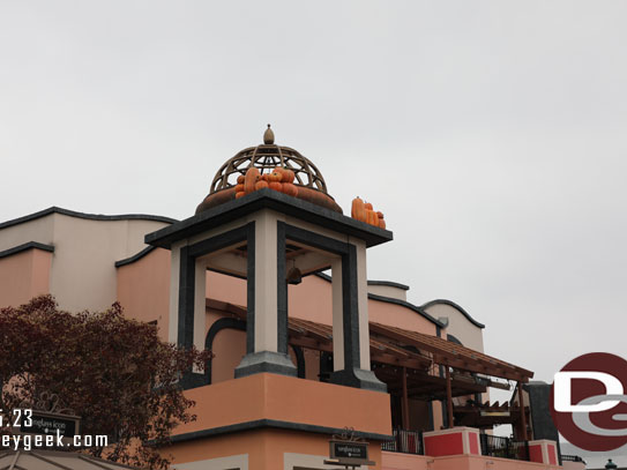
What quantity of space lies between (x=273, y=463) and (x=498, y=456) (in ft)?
35.5

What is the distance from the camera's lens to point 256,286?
59.7ft

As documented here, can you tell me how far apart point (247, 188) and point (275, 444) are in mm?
5821

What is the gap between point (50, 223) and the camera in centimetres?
2527

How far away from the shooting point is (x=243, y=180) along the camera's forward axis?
19.4 meters

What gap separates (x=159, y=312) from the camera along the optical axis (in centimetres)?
2368

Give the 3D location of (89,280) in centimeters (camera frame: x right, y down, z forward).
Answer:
(-693, 139, 2538)

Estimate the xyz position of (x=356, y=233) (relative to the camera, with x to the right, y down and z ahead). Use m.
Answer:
(1.06, -0.03, 20.37)

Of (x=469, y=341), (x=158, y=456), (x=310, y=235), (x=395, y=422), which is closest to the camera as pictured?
(x=158, y=456)

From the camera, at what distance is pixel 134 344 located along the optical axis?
15.6m

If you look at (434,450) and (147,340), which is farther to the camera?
(434,450)

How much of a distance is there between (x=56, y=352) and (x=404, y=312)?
1970 centimetres

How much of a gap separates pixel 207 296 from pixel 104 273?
14.4ft

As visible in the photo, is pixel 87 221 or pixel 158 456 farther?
pixel 87 221

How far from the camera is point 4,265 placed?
2477cm

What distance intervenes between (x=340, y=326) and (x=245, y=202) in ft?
12.8

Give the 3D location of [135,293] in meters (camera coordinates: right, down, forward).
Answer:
(-5.42, 1.79, 24.98)

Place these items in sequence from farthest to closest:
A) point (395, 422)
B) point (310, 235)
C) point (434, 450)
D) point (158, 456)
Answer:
point (395, 422) → point (434, 450) → point (310, 235) → point (158, 456)

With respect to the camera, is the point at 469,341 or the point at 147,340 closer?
the point at 147,340

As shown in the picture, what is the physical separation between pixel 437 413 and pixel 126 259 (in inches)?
548

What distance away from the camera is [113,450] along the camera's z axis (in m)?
16.7

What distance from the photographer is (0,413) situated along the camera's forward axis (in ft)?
46.4

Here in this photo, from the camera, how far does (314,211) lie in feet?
62.6
